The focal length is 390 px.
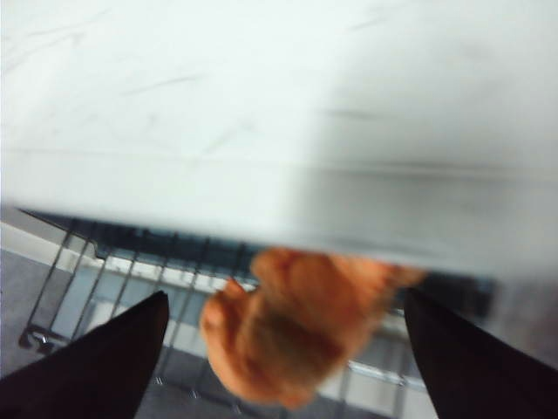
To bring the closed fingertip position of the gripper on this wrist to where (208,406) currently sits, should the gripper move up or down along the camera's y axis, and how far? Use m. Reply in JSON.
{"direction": "down", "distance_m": 0.102}

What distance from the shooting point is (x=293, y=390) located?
14.1 centimetres

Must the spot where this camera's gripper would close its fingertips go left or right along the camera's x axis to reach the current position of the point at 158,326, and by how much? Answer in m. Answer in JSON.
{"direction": "left", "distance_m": 0.038}

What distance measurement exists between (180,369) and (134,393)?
198 mm

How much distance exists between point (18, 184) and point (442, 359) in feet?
0.361

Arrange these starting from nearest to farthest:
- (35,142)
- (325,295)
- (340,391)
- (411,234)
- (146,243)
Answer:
(411,234) < (35,142) < (325,295) < (340,391) < (146,243)

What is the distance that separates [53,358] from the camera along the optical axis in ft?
0.270

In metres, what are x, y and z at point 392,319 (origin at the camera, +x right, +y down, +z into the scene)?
(0.055, 0.058, 0.205)

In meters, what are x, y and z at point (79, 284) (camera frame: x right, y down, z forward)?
(-0.161, 0.059, 0.308)

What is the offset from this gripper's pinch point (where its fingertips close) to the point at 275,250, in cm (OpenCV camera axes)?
(-0.5, -1.4, 2.5)

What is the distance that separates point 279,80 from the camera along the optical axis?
0.236 ft

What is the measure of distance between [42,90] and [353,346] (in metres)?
0.126

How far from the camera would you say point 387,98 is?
2.39 inches

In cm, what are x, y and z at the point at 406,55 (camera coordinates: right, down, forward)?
(1.9, -2.4, 6.3)

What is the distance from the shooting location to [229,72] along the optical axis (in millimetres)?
78

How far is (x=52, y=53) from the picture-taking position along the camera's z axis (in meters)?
0.114

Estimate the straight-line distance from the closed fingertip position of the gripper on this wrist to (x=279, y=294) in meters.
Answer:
0.019

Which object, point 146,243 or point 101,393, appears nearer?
point 101,393

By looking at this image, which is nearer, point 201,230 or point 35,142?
point 201,230

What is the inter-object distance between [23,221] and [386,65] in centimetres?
25.8

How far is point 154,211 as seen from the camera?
72mm

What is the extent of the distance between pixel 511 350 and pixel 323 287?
63 mm

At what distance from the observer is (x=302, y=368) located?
13.9 cm

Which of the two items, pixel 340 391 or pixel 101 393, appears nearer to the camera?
pixel 101 393

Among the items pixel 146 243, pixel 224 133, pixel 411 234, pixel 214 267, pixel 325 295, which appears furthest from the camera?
pixel 146 243

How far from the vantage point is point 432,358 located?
4.05 inches

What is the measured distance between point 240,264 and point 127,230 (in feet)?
0.321
